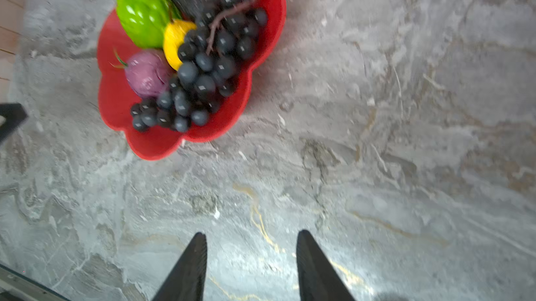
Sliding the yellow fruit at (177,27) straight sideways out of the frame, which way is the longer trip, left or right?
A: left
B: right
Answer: B
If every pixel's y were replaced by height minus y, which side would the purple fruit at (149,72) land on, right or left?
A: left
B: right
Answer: A
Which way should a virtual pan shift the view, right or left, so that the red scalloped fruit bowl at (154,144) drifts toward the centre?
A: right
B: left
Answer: B
